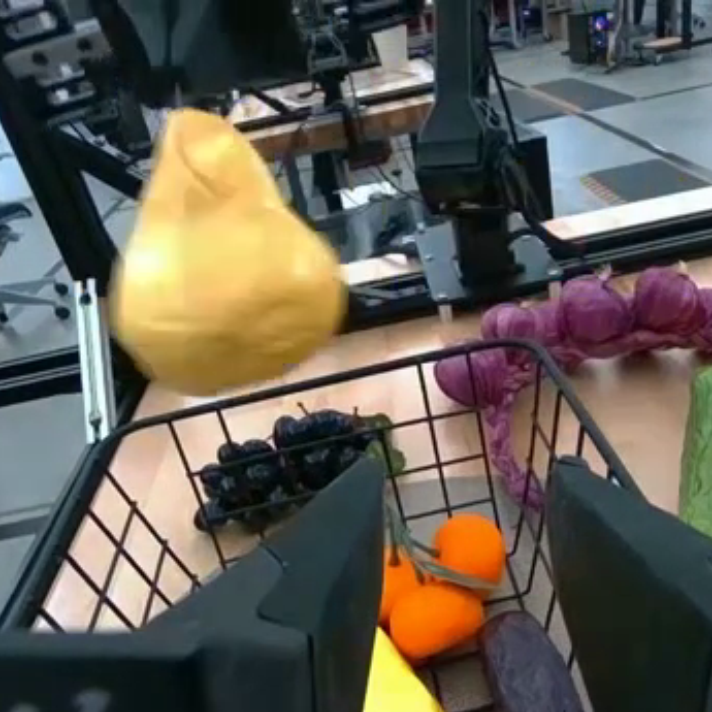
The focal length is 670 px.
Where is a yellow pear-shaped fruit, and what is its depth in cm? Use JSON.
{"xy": [219, 256], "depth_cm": 18.9}
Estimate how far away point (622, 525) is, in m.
0.078
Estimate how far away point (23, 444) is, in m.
2.335
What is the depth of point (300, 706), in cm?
5.9
